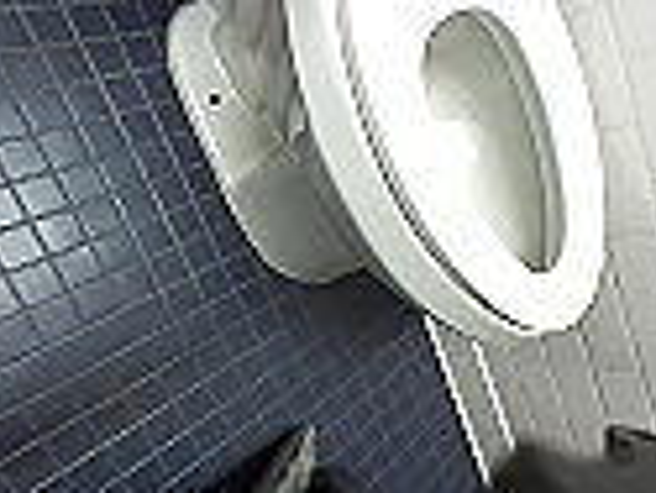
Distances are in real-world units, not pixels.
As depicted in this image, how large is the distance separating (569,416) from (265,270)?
61.9cm

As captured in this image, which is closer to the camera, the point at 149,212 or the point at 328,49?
the point at 328,49

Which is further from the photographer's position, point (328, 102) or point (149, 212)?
point (149, 212)

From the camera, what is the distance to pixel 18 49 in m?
0.668

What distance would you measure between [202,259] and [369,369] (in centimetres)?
39.8

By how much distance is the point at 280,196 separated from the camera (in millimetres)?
715

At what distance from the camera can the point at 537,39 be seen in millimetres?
554

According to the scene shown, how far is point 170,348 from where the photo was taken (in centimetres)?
72.7

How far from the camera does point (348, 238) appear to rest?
0.502 meters

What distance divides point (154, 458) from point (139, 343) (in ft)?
0.556

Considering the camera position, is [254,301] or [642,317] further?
[254,301]

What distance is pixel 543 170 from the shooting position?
0.614 metres

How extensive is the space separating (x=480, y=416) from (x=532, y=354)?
0.837 ft

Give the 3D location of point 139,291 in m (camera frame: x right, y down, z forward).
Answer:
(-0.275, 0.066, 0.713)

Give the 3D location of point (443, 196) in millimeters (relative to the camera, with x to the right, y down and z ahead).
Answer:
(108, -46, 431)

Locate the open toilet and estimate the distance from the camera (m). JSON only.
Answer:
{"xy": [380, 170], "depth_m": 0.411}

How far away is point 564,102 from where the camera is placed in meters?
0.575

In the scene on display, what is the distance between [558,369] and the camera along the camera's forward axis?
2.650 feet
